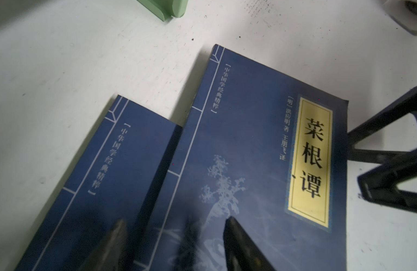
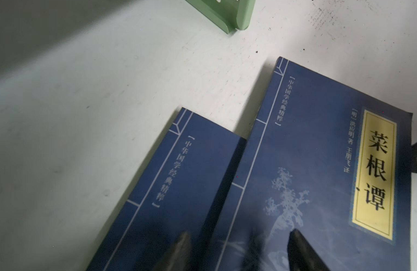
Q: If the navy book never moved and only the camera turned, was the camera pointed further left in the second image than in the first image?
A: Yes
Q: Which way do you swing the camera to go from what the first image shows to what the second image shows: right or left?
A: Left
